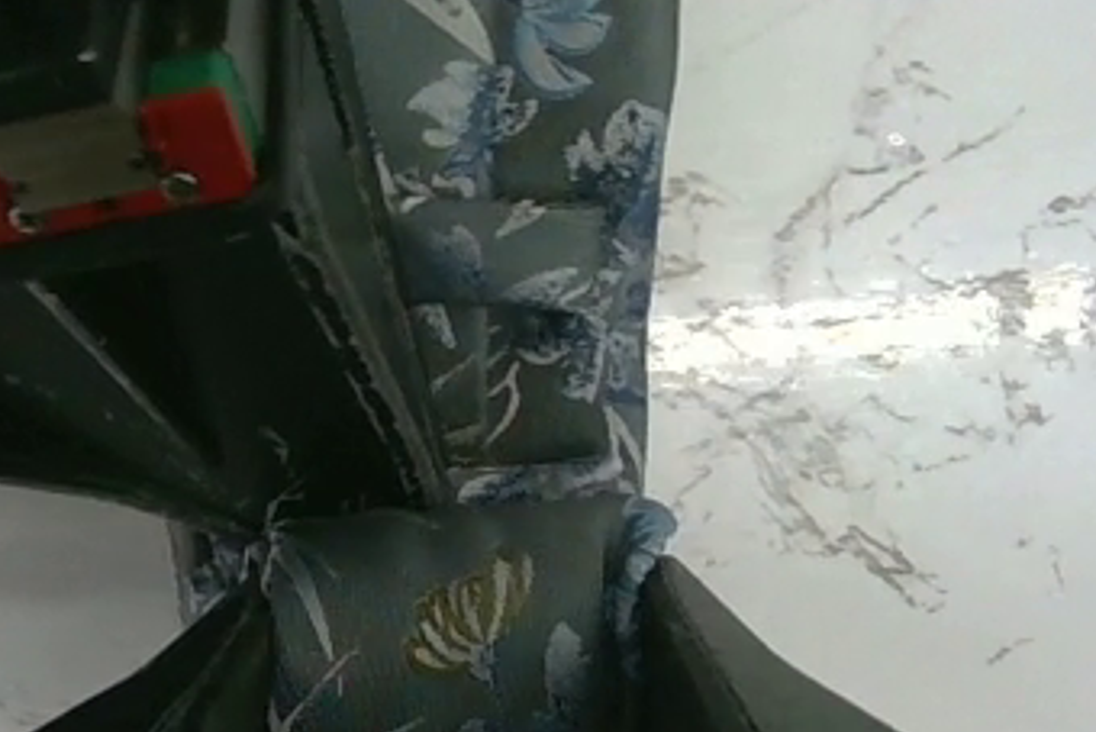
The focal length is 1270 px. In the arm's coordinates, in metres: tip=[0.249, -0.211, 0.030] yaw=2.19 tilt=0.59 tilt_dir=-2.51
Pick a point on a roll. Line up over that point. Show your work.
Roll: at (452, 730)
Spot straight below the gripper: (462, 585)
Error right in the picture ≈ 0.000 m
Error up in the picture ≈ -0.007 m
Picture right, in the arm's axes = (cos(yaw), sin(yaw)) = (cos(2.19), sin(2.19)) = (-0.580, 0.814)
Picture up, in the arm's axes = (-sin(yaw), cos(yaw)) = (-0.814, -0.580)
Move = error right × picture right + error up × picture up = 0.000 × (-0.580, 0.814) + (-0.007) × (-0.814, -0.580) = (0.006, 0.004) m
New position = tip + move = (0.249, -0.211) + (0.006, 0.004) = (0.255, -0.207) m
Distance to move = √(0.006² + 0.004²) = 0.007 m
Lined up already (within 0.02 m)? 0.007 < 0.02, so yes
